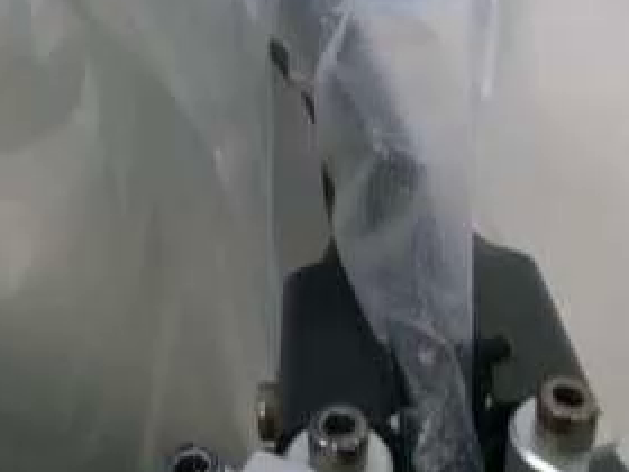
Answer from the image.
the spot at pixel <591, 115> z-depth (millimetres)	343
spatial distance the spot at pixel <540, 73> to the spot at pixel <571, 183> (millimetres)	45
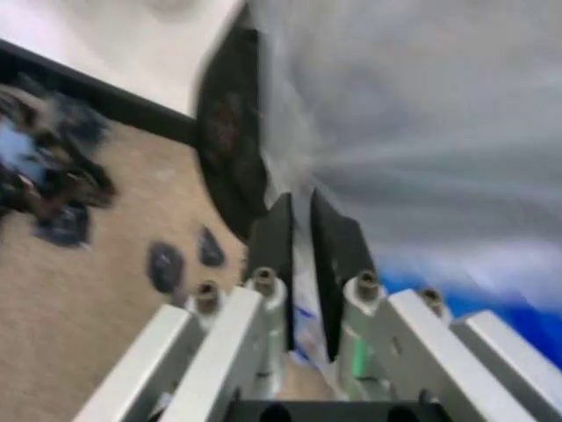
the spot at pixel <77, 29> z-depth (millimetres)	343
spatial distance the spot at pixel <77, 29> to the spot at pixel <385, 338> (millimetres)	430
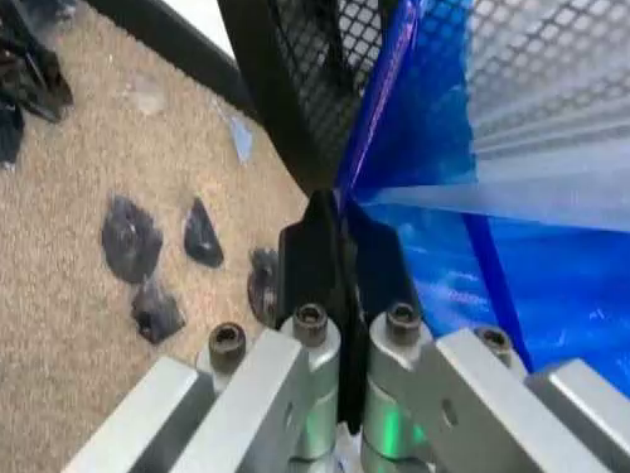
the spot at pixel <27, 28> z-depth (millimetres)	330
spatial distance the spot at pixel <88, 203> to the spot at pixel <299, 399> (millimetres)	331
